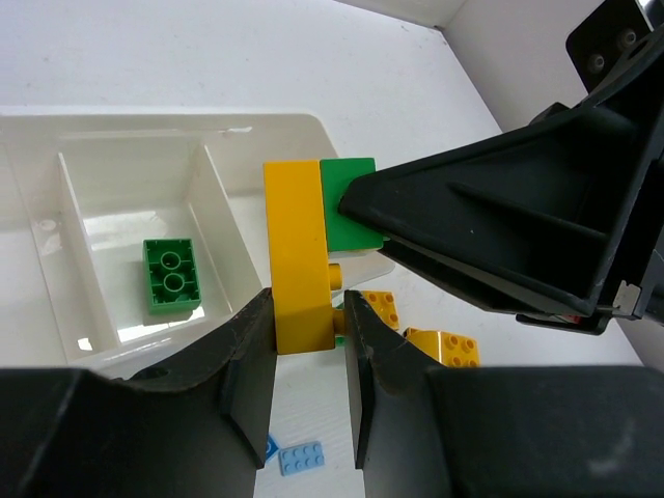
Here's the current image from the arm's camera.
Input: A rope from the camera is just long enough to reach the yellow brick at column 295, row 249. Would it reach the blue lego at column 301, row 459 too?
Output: No
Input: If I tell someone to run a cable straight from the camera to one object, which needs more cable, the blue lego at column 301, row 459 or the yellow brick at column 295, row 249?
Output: The blue lego
